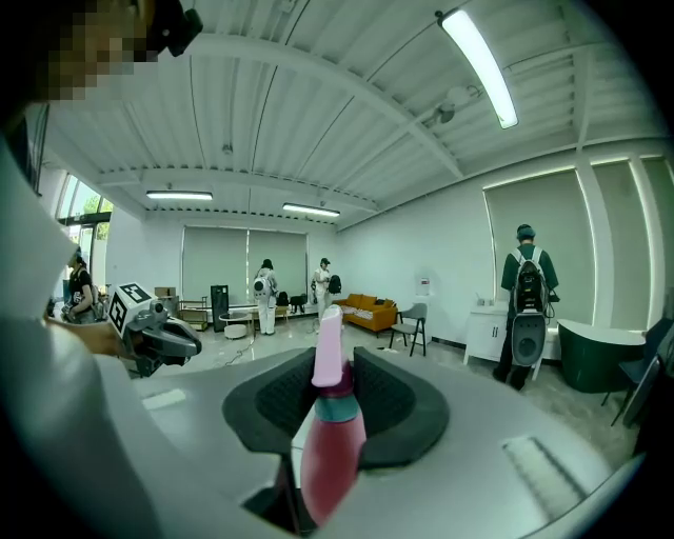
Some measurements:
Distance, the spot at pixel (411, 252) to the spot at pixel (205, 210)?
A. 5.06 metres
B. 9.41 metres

A

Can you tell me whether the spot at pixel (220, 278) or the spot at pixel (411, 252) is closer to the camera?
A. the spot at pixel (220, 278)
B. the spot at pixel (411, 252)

B

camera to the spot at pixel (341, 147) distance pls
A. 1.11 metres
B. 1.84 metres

B

